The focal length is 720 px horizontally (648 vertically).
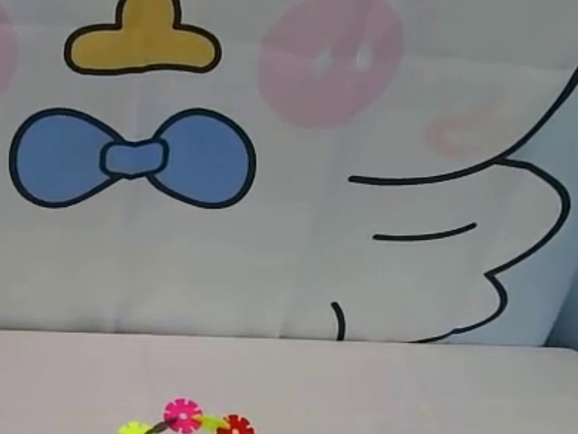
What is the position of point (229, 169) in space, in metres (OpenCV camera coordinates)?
(-0.056, -0.046, 0.655)

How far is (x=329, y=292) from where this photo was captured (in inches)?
29.77

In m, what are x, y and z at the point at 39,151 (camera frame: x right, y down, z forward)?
(-0.215, -0.064, 0.607)

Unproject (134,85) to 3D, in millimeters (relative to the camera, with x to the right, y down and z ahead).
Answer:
(-130, -120, 604)

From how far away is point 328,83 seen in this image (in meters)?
0.62

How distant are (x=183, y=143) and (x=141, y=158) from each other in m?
0.04

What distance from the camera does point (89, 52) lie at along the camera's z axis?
57.1 cm

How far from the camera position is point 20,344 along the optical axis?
690 millimetres

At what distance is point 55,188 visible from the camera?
62.9cm

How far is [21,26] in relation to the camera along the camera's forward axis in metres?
0.54

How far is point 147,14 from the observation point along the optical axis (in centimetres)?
57.7

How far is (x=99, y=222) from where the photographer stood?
2.182 ft

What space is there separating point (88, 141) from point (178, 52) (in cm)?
11.1

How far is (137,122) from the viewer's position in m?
0.62
